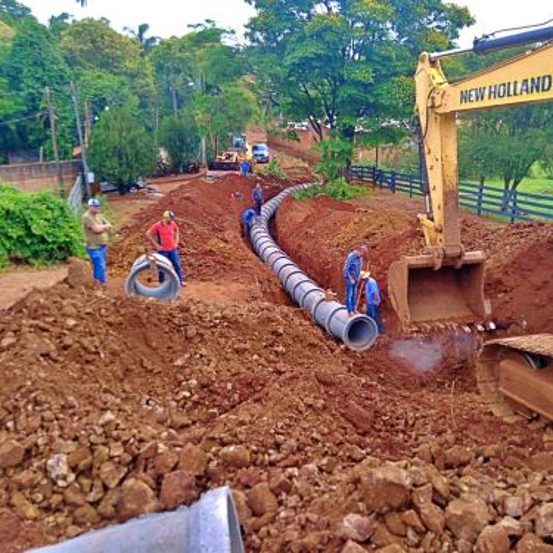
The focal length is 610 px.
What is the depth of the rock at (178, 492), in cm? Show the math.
Edges: (176, 470), (176, 507)
True span ≈ 26.6 cm
Apparent span = 507 - 470 = 37 px
Depth = focal length × true span / apparent span = 610 × 26.6 / 37 = 438.5 cm
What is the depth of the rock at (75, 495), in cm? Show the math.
Edges: (63, 496), (85, 496)
True span ≈ 15.5 cm
Apparent span = 85 - 63 = 22 px
Depth = focal length × true span / apparent span = 610 × 15.5 / 22 = 429.8 cm
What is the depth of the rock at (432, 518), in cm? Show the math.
Edges: (430, 502), (430, 531)
True span ≈ 18.0 cm
Apparent span = 531 - 502 = 29 px
Depth = focal length × true span / apparent span = 610 × 18.0 / 29 = 378.6 cm
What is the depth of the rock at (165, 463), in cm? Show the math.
Edges: (153, 461), (177, 461)
True span ≈ 18.3 cm
Apparent span = 177 - 153 = 24 px
Depth = focal length × true span / apparent span = 610 × 18.3 / 24 = 465.1 cm
